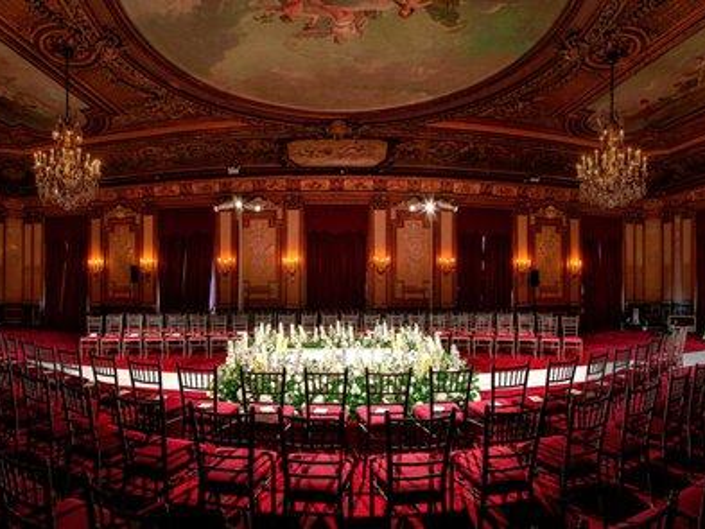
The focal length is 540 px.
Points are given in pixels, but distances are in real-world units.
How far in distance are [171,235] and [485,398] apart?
1268 cm

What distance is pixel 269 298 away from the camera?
51.4ft

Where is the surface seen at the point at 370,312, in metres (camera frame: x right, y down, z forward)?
(0.49, 1.34, 14.99)

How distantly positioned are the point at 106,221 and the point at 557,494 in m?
15.6

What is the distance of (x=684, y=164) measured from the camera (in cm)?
1521

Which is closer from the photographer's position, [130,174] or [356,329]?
[356,329]

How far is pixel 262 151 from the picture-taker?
14356mm

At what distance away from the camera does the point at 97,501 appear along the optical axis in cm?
316

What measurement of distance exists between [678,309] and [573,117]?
8.49 metres

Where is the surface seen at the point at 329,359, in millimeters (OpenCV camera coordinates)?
(-273, 1101, 6262)

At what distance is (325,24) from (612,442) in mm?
6386

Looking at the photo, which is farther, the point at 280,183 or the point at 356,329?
the point at 280,183

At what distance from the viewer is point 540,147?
1351 cm

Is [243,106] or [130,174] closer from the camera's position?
[243,106]

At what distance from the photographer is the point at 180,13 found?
23.7 ft

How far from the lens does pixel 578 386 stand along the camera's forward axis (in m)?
6.59

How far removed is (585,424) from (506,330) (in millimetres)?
8077

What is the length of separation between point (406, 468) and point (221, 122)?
31.8 feet

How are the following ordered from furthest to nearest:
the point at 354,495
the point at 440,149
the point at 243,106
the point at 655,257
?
the point at 655,257, the point at 440,149, the point at 243,106, the point at 354,495

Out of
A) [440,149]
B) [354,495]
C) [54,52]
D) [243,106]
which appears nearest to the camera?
[354,495]

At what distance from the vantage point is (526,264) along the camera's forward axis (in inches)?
650

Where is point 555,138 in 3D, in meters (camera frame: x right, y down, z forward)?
(4.81, -2.98, 12.93)

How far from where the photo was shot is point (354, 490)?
4.31 m
